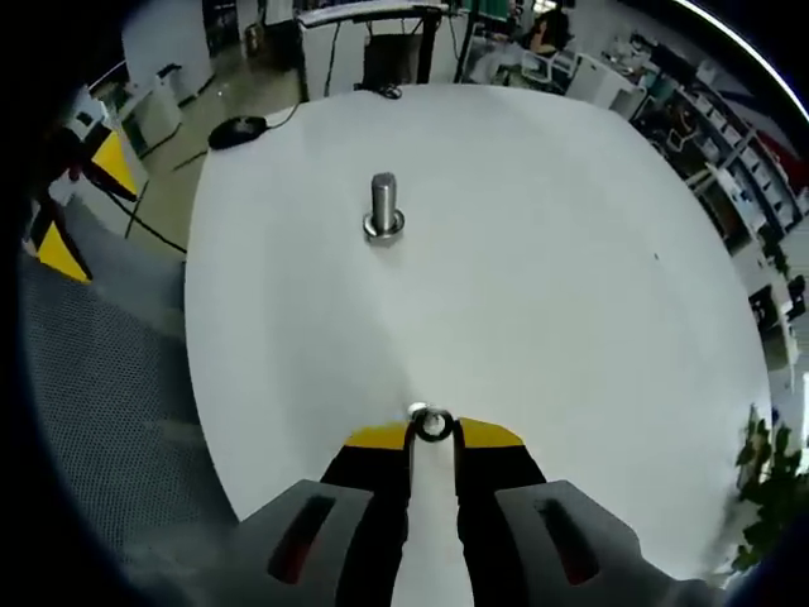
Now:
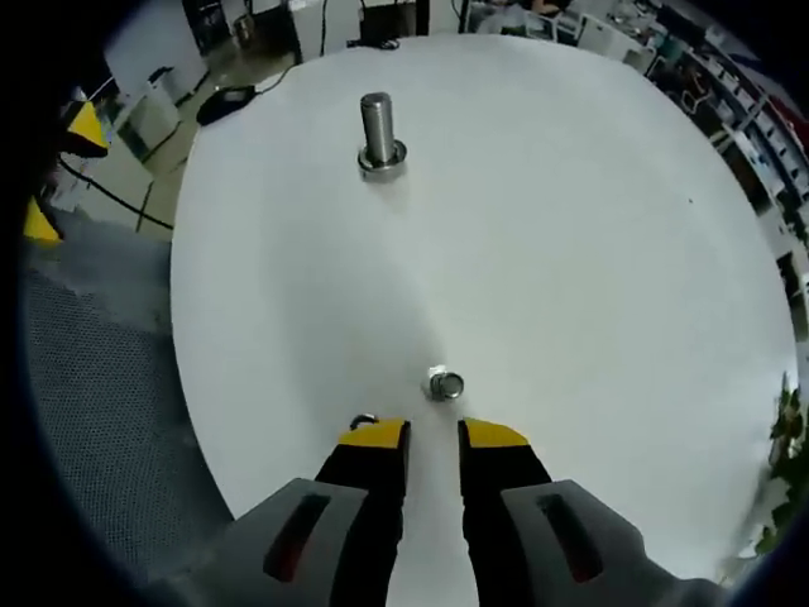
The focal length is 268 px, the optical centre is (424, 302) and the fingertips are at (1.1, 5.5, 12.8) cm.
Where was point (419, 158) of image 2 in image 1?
[415, 218]
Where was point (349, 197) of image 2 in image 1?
[353, 257]
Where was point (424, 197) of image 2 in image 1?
[416, 262]
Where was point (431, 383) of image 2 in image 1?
[412, 417]
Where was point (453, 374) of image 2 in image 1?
[428, 410]
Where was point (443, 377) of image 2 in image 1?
[422, 413]
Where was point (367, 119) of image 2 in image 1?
[375, 197]
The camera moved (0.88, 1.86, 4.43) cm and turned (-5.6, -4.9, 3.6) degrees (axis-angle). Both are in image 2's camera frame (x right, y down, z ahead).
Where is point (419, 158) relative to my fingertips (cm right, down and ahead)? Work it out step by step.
Match in image 1: (415, 218)
Lens distortion: too large to triangulate
Depth by eye ≈ 19.5 cm
Right of the camera ≈ -0.4 cm
Down from the camera ≈ -11.6 cm
Offset = (right, down, depth) - fingertips = (-0.4, -11.6, 19.5) - (1.1, 5.5, 12.8) = (-1.5, -17.1, 6.7) cm
Would closing now pinch that exact spot? no
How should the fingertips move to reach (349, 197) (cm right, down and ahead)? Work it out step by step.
Match in image 1: (353, 257)
Lens distortion: too large to triangulate
Depth by eye ≈ 18.2 cm
Right of the camera ≈ -5.5 cm
Down from the camera ≈ -7.7 cm
Offset = (right, down, depth) - fingertips = (-5.5, -7.7, 18.2) - (1.1, 5.5, 12.8) = (-6.6, -13.2, 5.4) cm
Would closing now pinch that exact spot? no
